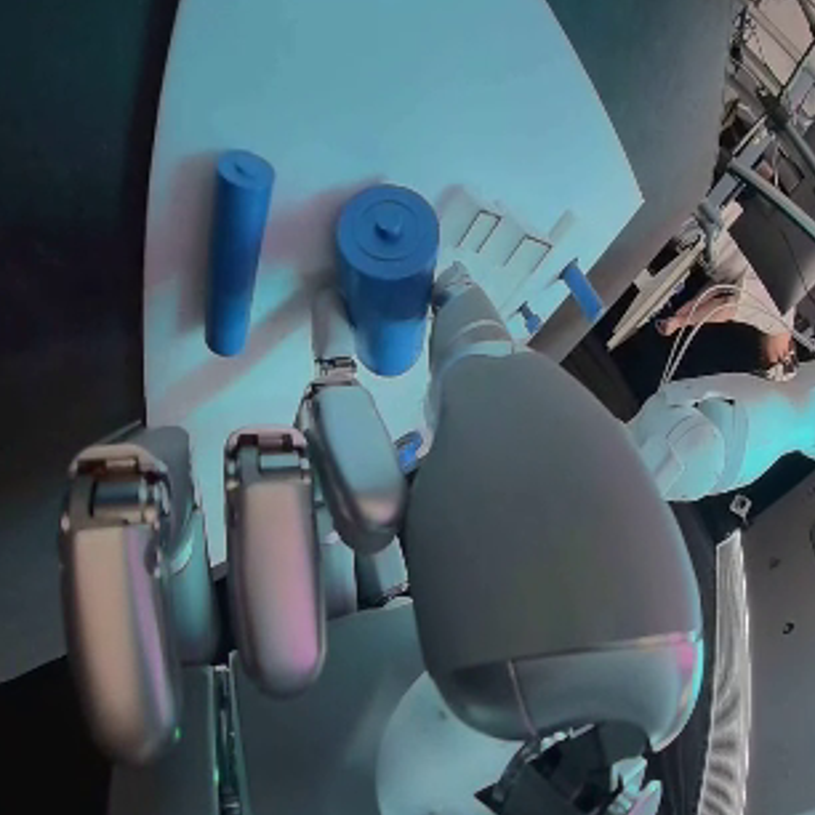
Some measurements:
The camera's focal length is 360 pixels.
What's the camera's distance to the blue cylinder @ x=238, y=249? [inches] I'd estimate 3.3in.
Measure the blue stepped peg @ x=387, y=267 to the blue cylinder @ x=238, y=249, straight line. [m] 0.043m
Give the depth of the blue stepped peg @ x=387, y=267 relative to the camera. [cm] Somewhere near 10.5cm.
